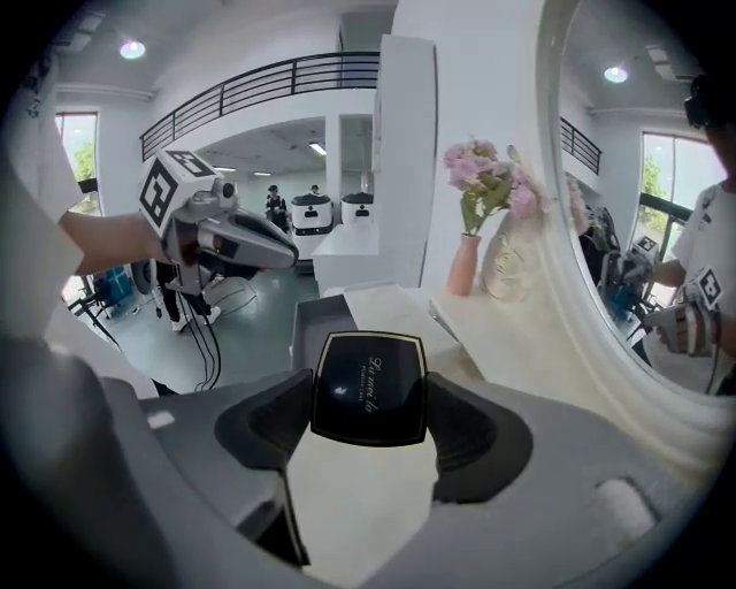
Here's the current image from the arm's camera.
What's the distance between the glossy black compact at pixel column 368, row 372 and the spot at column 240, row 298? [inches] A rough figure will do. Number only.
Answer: 94
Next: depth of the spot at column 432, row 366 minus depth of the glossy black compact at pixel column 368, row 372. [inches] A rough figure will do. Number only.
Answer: 6
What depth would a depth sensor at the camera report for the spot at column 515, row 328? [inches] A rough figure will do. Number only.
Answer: 10
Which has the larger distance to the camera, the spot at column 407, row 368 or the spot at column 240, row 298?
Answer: spot at column 240, row 298
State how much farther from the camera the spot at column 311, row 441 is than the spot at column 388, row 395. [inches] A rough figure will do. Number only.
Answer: 4
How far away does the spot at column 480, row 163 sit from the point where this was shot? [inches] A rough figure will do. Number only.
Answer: 7
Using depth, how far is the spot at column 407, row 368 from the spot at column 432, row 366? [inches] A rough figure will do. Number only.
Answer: 7
